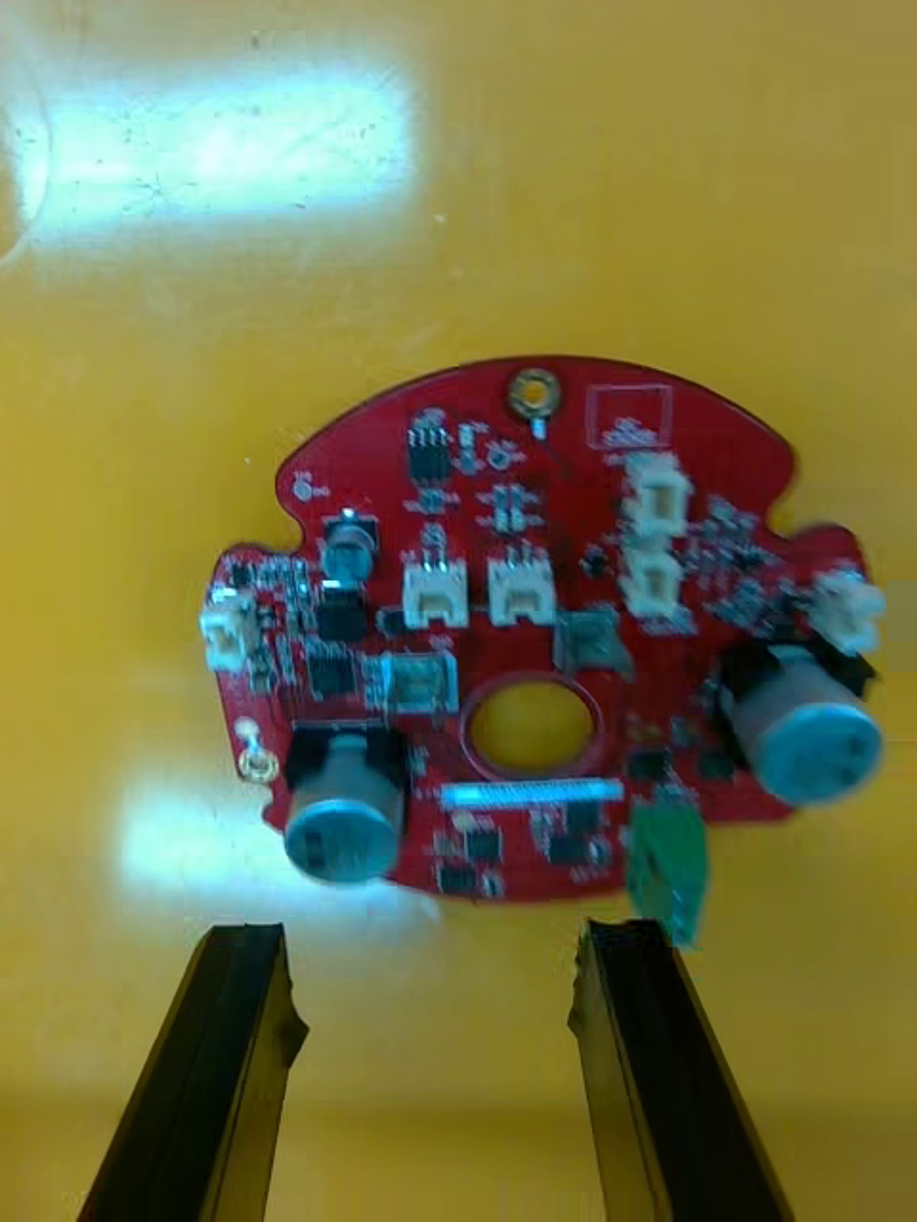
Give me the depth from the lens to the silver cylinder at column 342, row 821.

About 9.9 centimeters.

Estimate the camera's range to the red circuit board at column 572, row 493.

That's 9.4 centimeters.

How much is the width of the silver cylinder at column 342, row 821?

The silver cylinder at column 342, row 821: about 1.5 centimeters.

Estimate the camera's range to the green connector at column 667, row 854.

I'd say 11.1 centimeters.

